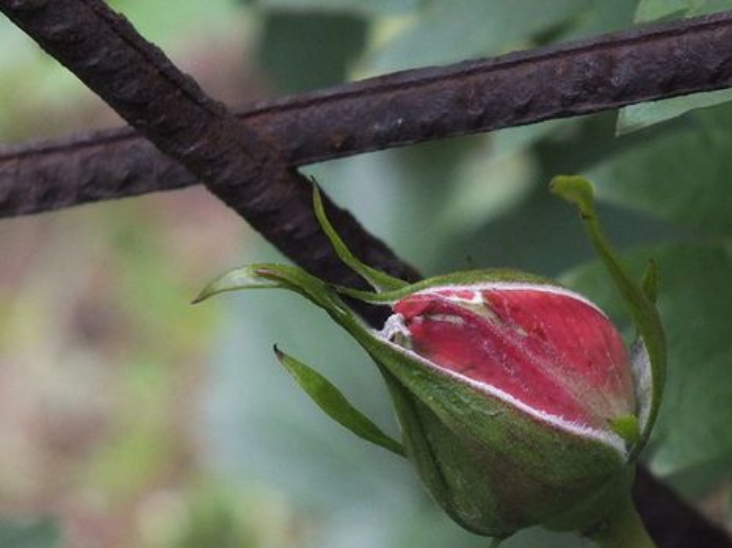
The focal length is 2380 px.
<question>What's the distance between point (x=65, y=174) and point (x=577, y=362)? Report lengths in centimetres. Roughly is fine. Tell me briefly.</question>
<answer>Point (x=65, y=174) and point (x=577, y=362) sit about 4 cm from each other.</answer>
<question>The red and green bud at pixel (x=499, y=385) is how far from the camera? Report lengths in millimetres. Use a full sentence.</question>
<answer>The distance from the camera to the red and green bud at pixel (x=499, y=385) is 181 mm.</answer>
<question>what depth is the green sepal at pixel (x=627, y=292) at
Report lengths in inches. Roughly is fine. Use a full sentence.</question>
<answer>The green sepal at pixel (x=627, y=292) has a depth from the camera of 7 in.</answer>
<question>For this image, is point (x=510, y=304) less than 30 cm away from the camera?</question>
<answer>Yes</answer>
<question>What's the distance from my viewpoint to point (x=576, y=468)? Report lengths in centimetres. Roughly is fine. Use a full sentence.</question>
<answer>In this image, the depth of point (x=576, y=468) is roughly 19 cm.</answer>
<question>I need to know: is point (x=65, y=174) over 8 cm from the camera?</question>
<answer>Yes</answer>
